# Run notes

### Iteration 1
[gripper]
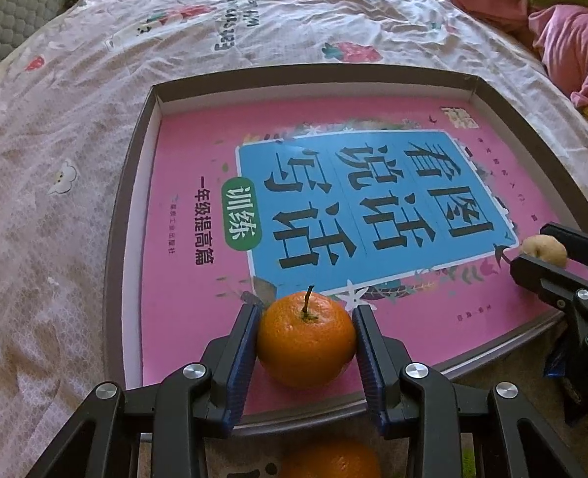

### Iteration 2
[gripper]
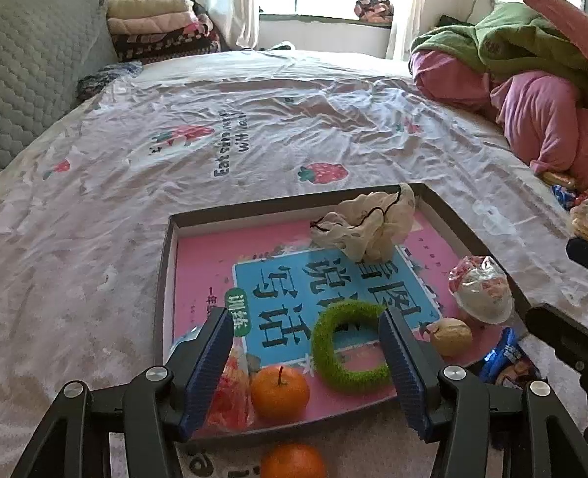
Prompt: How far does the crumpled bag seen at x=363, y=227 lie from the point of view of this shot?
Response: 0.270 metres

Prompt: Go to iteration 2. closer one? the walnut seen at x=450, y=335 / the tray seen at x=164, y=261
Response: The walnut

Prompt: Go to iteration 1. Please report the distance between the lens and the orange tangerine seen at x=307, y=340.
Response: 0.101 metres

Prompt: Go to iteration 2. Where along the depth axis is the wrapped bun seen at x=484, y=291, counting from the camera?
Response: 0.202 metres

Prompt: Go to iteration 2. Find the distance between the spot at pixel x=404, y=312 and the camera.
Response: 0.248 metres

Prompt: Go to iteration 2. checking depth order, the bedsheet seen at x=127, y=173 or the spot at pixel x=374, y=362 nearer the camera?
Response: The spot at pixel x=374, y=362

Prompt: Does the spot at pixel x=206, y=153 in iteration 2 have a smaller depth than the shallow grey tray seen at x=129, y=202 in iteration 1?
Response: No

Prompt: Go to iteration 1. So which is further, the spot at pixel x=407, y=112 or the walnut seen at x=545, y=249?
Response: The spot at pixel x=407, y=112

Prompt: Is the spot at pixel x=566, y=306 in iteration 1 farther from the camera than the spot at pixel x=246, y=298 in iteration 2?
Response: No

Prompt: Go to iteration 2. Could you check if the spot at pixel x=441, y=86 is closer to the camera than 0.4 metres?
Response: No

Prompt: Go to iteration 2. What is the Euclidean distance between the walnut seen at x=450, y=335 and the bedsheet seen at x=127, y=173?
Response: 0.461 metres

